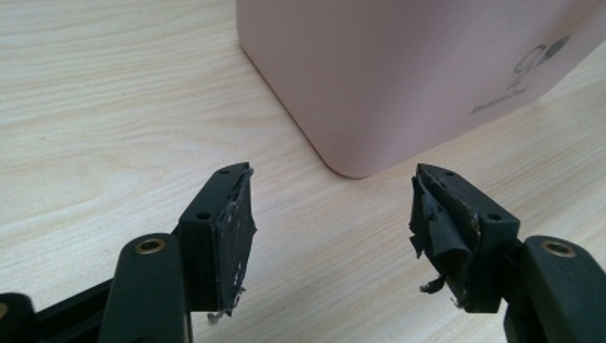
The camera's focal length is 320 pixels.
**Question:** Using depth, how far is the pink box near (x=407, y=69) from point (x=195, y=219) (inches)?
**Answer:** 3.7 inches

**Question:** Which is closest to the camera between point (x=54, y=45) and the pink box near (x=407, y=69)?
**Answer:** the pink box near (x=407, y=69)

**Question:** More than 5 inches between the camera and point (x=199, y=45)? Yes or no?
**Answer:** yes

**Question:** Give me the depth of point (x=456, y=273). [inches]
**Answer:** 3.0 inches

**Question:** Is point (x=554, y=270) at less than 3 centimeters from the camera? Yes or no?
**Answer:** no

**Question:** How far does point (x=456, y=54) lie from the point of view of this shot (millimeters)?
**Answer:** 118 millimeters

